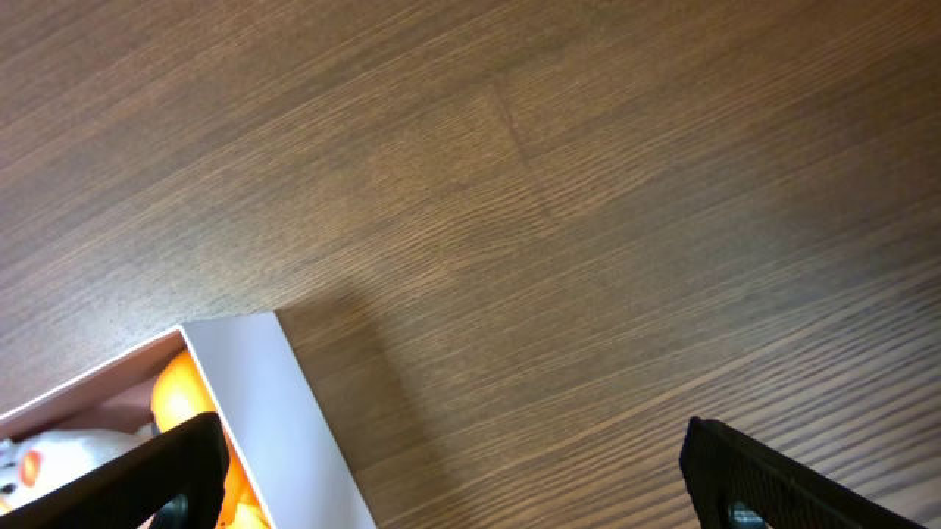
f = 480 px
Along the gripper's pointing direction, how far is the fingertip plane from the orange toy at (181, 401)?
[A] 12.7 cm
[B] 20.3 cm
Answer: [A]
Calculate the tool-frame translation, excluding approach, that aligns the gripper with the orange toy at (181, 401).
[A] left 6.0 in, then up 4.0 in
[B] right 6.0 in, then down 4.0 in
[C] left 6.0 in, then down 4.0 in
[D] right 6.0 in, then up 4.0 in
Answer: [C]
